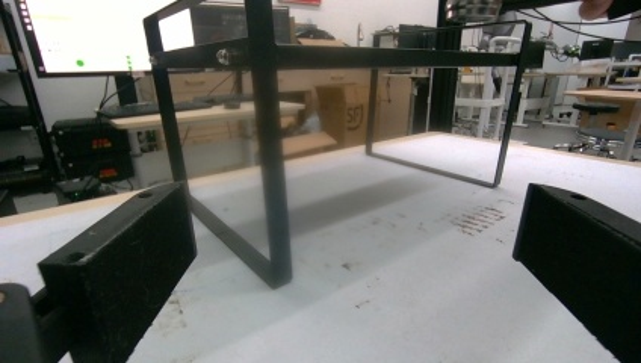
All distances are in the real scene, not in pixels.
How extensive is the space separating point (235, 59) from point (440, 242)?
0.21 metres

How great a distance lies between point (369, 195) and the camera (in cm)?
36.9

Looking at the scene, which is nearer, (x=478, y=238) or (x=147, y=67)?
(x=478, y=238)

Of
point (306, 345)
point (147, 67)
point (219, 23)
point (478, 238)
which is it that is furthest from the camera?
point (147, 67)

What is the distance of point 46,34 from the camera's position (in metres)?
1.23

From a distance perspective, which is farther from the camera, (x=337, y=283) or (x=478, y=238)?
(x=478, y=238)

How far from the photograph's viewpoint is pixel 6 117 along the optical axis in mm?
2178

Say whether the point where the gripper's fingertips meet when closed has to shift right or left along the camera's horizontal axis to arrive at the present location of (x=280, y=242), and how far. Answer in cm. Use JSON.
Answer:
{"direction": "left", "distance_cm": 3.5}

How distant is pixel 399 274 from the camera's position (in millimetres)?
230

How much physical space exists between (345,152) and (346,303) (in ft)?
1.23

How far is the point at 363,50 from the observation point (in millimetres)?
219

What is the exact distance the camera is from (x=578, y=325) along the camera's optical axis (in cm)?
18.2

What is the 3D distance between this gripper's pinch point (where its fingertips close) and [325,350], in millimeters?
97

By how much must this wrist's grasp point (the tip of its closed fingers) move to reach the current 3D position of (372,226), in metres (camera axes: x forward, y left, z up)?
(0.186, -0.038, -0.033)

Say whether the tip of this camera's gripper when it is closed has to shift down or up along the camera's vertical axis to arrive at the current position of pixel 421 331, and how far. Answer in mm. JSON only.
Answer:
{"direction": "down", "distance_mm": 75}

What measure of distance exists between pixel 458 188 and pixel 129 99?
159.9 cm

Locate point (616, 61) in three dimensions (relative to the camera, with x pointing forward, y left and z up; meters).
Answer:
(2.875, -2.601, 1.063)

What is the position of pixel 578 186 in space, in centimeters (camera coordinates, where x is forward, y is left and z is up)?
(39.3, -31.1, -0.6)

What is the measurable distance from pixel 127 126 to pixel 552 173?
121.5 centimetres

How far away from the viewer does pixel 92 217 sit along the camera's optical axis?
0.32m

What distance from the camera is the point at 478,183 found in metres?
0.40

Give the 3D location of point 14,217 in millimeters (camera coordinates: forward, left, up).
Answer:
(326, 306, -35)

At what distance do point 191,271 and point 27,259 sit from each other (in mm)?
135

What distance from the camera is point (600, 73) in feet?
9.49

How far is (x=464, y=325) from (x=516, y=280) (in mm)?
66

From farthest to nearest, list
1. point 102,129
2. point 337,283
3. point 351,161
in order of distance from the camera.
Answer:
point 102,129
point 351,161
point 337,283

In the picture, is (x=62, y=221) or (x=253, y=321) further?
(x=62, y=221)
